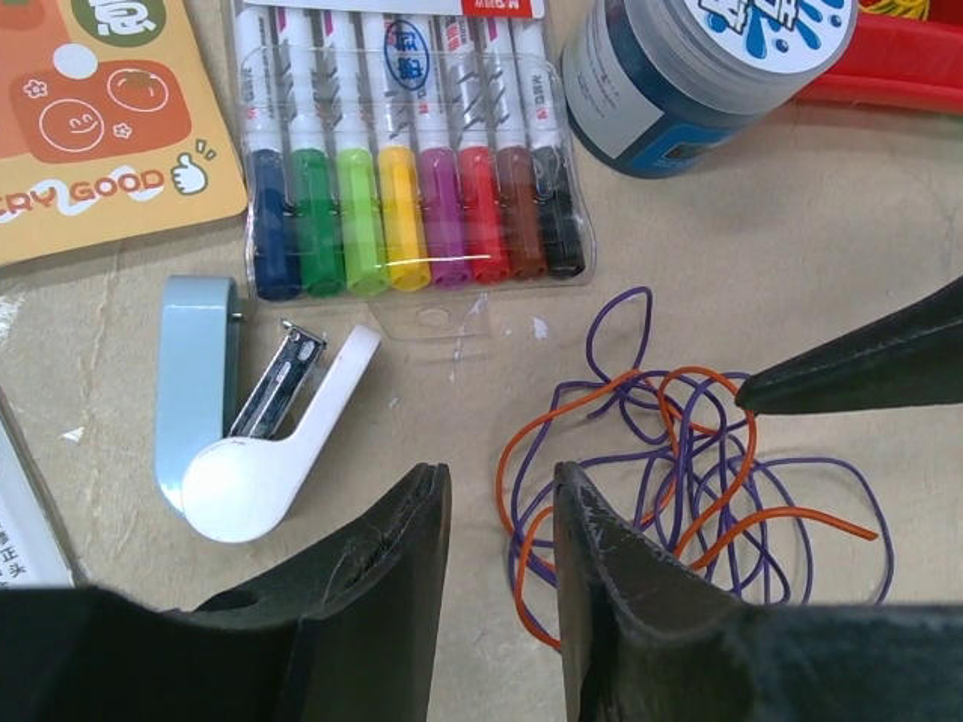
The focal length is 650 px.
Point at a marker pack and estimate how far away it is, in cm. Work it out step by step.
Pixel: (415, 196)
Edge pixels: (246, 159), (569, 134)
Apparent size = √((569 - 246)² + (159 - 134)²) = 324 px
Physical size ≈ 9.8 cm
Distance from the camera = focal length · physical size / apparent size = 650 · 9.8 / 324 = 19.7 cm
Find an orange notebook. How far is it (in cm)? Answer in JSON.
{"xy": [65, 154], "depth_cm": 16.6}
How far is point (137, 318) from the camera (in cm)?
17.7
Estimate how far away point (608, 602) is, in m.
0.071
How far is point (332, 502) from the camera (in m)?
0.189
